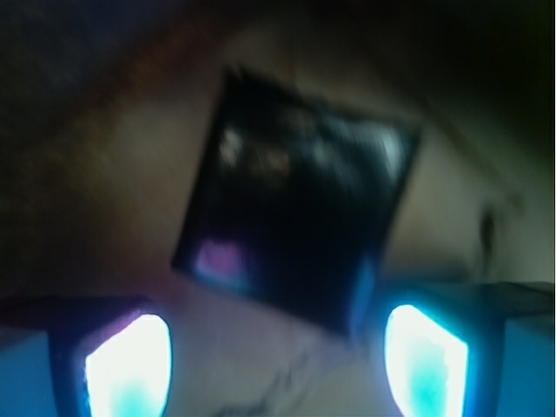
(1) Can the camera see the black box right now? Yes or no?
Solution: yes
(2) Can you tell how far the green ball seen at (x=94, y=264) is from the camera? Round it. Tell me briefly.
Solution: This image doesn't seem to have a green ball in it.
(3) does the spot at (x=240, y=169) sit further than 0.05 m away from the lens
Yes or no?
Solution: yes
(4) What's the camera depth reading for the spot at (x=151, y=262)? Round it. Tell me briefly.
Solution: The depth is 0.09 m.
